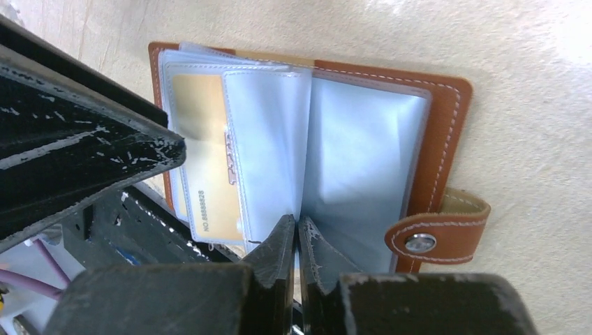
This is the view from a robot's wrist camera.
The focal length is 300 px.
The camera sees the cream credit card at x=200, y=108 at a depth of 14.6 cm.
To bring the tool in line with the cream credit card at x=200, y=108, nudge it left.
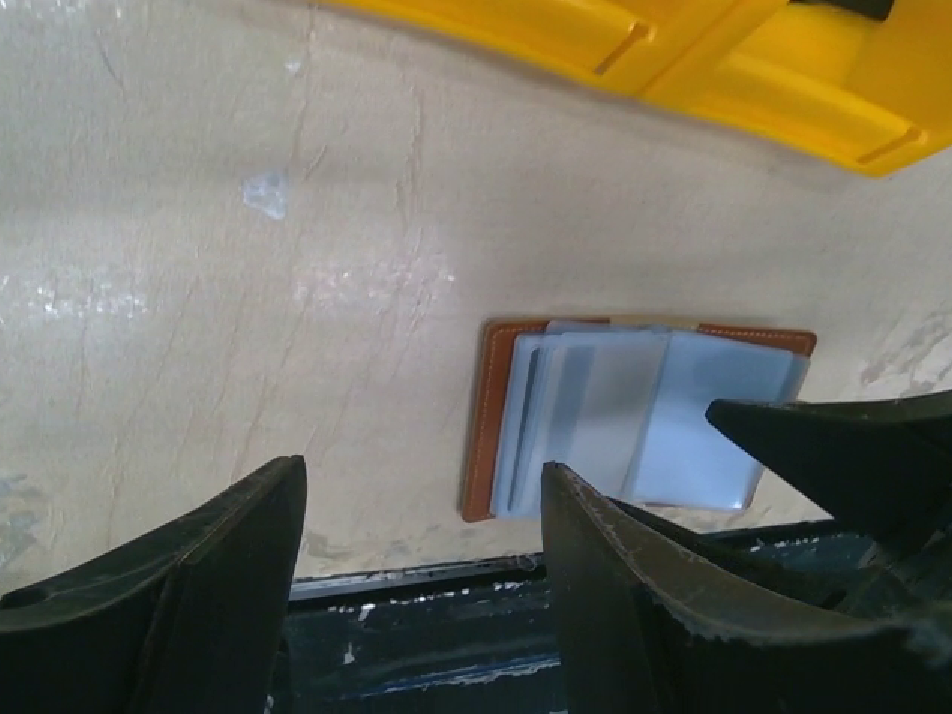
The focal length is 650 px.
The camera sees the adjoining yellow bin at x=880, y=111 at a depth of 22.3 cm.
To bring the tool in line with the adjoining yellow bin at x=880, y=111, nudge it right.
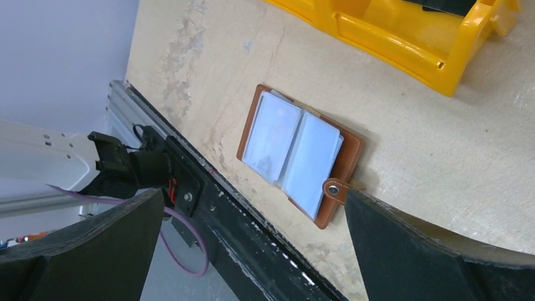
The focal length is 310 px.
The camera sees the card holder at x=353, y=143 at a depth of 28.9 cm.
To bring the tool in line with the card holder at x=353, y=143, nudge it right.
